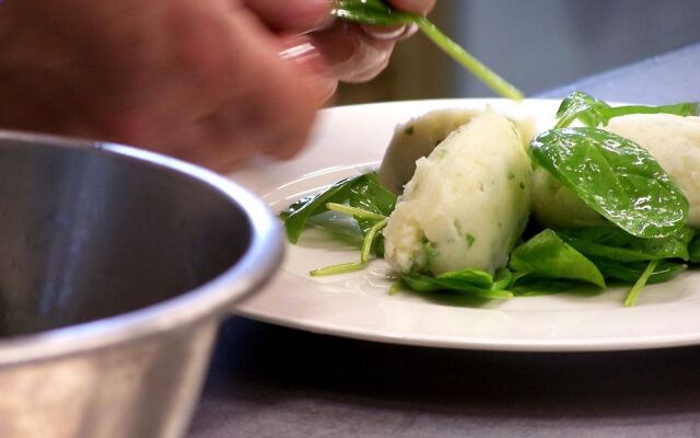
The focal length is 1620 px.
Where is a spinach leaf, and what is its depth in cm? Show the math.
Position in the image: (614, 179)
Edge pixels: (540, 134), (684, 222)
Span in the image = √((684 - 540)² + (222 - 134)²) = 169 px
Actual span ≈ 6.1 cm
Distance from the camera = focal length × actual span / span in the image = 1620 × 6.1 / 169 = 58.5 cm
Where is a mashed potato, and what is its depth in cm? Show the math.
Position in the image: (463, 202)
Edge pixels: (406, 272), (515, 129)
Span in the image = √((515 - 406)² + (272 - 129)²) = 180 px
Actual span ≈ 6.4 cm
Distance from the camera = focal length × actual span / span in the image = 1620 × 6.4 / 180 = 57.6 cm
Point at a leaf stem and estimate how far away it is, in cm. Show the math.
Position in the image: (468, 60)
Edge pixels: (415, 20), (520, 100)
Span in the image = √((520 - 415)² + (100 - 20)²) = 132 px
Actual span ≈ 5.4 cm
Distance from the camera = focal length × actual span / span in the image = 1620 × 5.4 / 132 = 66.3 cm
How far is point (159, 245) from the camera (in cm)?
37.2
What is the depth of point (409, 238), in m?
0.564
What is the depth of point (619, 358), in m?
0.520
